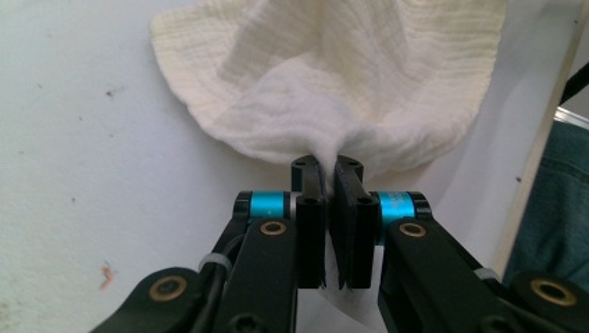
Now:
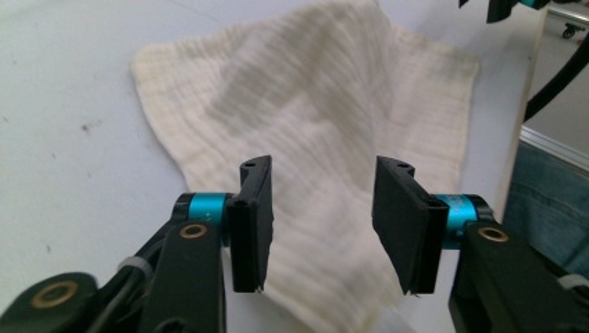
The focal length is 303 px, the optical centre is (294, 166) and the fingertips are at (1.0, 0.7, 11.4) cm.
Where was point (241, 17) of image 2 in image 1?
out of view
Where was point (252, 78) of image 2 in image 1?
[259, 36]
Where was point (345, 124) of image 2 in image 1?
[351, 76]
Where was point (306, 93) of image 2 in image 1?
[315, 48]
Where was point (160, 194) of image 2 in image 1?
[177, 155]
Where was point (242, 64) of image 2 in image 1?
[248, 22]
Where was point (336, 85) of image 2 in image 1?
[336, 35]
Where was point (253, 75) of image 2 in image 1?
[260, 33]
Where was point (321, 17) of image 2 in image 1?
out of view
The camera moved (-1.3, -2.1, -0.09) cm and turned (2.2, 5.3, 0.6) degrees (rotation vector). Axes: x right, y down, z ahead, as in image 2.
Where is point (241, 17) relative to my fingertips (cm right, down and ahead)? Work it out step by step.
In image 1: out of view, so can't triangulate
Estimated depth ≈ 31.1 cm
Right of the camera ≈ -5.6 cm
Down from the camera ≈ -15.5 cm
From the fingertips = (right, down, depth) - fingertips = (-5.6, -15.5, 31.1) - (1.0, 0.7, 11.4) = (-6.6, -16.2, 19.7) cm
Between the fingers? no
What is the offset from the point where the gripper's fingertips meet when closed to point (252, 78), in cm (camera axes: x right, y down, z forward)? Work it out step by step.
In image 1: (259, 36)
Lens distortion: small
Corrected for the turn = (259, 36) rotated by (-2.2, -5.3, -0.6) degrees = (230, 48)
Shift in y = 48 - 78 = -30 px
Pixels from centre = 48 - 166 = -118 px
Depth = (focal length * move down - pixels from centre * move ahead) / shift = (303 * (-2.1) - (-118) * (-0.09)) / (-30) = (-636.3 - 10.62) / (-30) = -646.92 / (-30) = 21.6 cm
Right of the camera = (x - centre x) * depth / focal length = (252 - 294) * 21.6 / 303 = -3.0 cm
Down from the camera = (y - centre y) * depth / focal length = (78 - 166) * 21.6 / 303 = -6.3 cm
From the fingertips = (right, down, depth) - fingertips = (-3.0, -6.3, 21.6) - (1.0, 0.7, 11.4) = (-4.0, -7.0, 10.2) cm
Between the fingers? no
